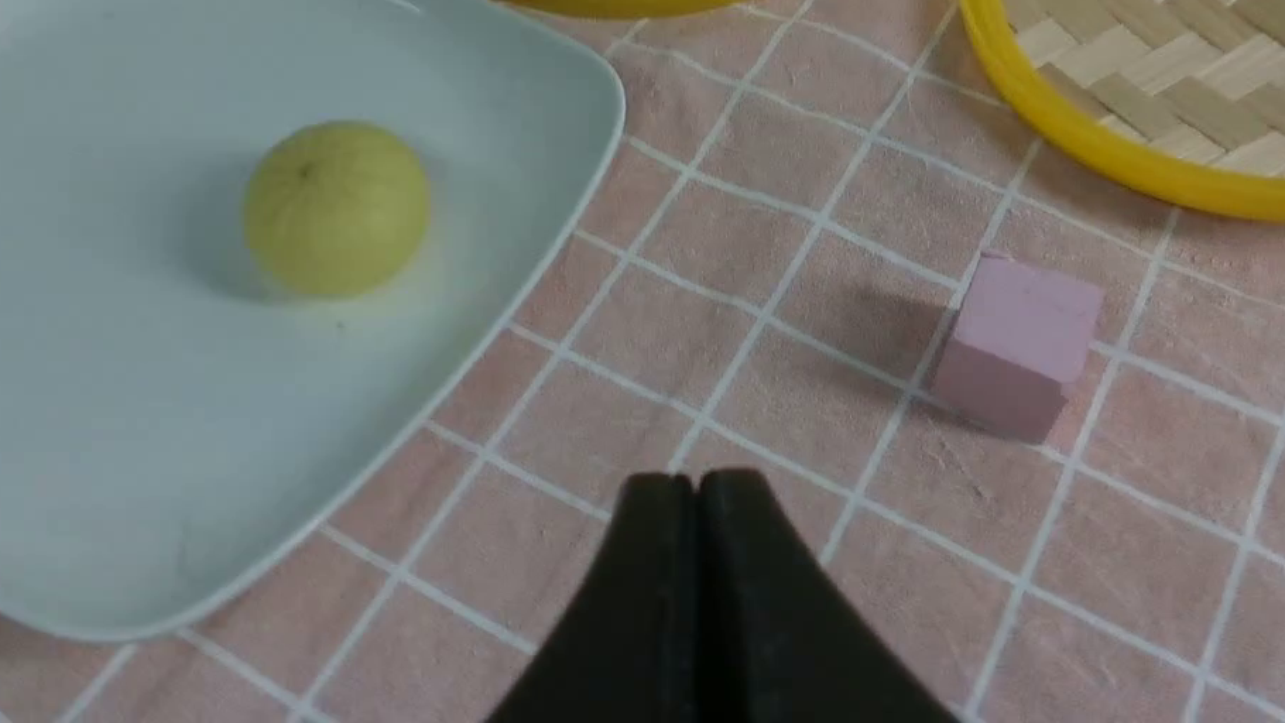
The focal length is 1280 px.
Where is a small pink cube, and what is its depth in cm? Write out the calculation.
Position in the image: (1015, 350)
Opposite edges: (986, 427), (1048, 270)
Apparent size = sqrt((1048 - 986)^2 + (427 - 270)^2) = 169 px
Physical size ≈ 4.7 cm
Distance from the camera = focal length * physical size / apparent size = 1280 * 4.7 / 169 = 35.6 cm
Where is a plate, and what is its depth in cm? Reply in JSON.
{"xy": [12, 357], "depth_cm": 37.5}
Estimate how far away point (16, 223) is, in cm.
40.6
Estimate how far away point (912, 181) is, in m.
0.417
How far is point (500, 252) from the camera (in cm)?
39.4
